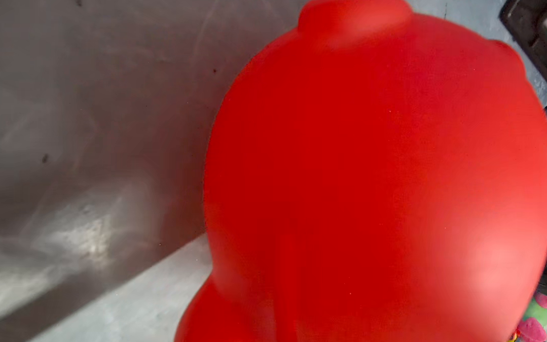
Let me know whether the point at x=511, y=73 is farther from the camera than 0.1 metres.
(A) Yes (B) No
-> B
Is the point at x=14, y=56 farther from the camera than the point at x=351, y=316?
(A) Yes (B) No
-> A
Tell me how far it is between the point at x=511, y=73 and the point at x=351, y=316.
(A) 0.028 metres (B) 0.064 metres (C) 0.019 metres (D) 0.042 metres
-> B
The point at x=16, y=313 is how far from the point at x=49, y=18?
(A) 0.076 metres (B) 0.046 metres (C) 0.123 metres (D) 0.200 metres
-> A
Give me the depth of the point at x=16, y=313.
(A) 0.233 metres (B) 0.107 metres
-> B
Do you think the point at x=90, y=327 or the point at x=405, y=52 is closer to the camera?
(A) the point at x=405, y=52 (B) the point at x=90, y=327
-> A
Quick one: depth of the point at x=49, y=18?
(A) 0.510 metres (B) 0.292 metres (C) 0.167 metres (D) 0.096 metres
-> D
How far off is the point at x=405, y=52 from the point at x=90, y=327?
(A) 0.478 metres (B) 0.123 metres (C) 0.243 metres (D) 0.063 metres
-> B
